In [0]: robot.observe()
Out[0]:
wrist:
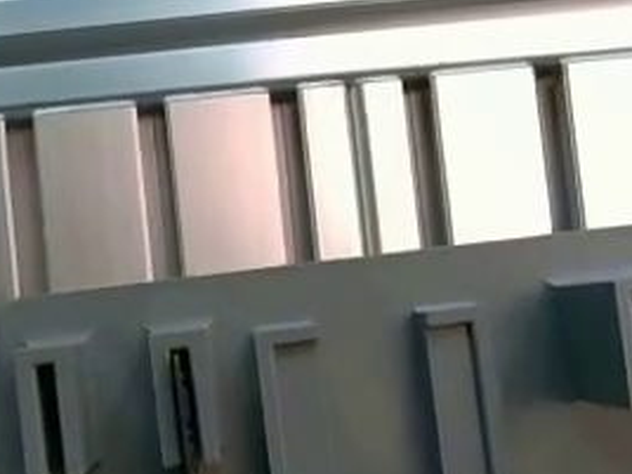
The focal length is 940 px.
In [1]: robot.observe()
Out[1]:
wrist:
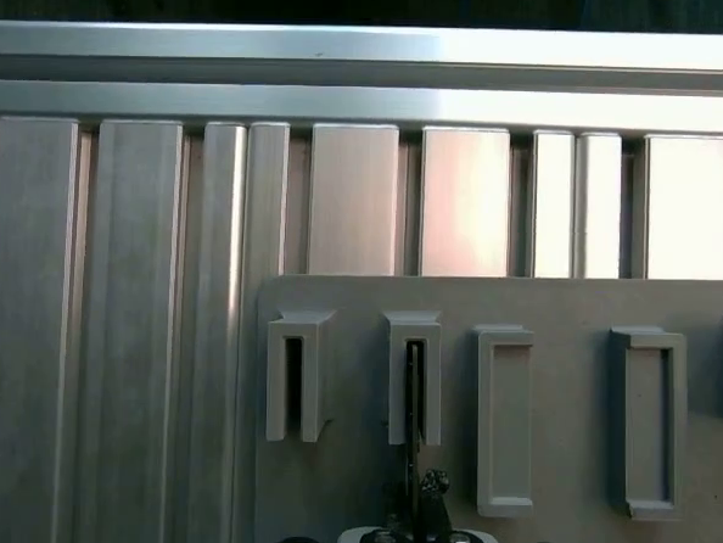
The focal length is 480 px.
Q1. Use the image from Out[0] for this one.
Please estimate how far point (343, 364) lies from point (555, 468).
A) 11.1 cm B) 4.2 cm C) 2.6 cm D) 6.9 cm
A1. D

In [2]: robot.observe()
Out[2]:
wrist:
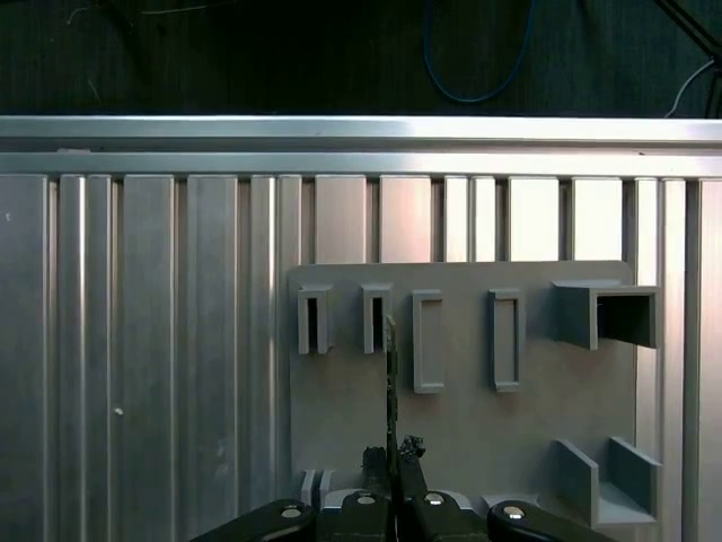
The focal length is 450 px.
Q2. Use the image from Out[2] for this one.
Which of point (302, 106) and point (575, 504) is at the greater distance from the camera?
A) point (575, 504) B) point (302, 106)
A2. B

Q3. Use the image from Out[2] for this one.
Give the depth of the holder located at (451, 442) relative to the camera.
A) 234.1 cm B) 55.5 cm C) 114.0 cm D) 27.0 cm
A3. D

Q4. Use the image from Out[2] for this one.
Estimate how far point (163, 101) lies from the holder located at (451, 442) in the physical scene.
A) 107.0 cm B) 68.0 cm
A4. A

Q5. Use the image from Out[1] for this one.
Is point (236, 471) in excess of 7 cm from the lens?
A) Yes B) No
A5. A

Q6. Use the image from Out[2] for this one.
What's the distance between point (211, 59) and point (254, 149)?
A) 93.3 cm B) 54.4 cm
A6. A

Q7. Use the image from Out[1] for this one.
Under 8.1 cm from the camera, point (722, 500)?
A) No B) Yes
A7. A

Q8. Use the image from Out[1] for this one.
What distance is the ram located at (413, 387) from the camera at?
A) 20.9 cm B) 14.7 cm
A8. B

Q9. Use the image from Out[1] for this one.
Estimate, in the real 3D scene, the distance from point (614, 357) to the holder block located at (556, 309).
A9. 2.5 cm

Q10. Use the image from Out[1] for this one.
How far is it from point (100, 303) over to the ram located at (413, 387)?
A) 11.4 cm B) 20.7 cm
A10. A

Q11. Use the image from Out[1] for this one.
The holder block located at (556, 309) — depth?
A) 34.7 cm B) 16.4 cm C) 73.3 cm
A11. B

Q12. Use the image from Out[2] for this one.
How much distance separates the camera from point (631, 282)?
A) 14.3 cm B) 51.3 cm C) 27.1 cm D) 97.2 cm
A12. C

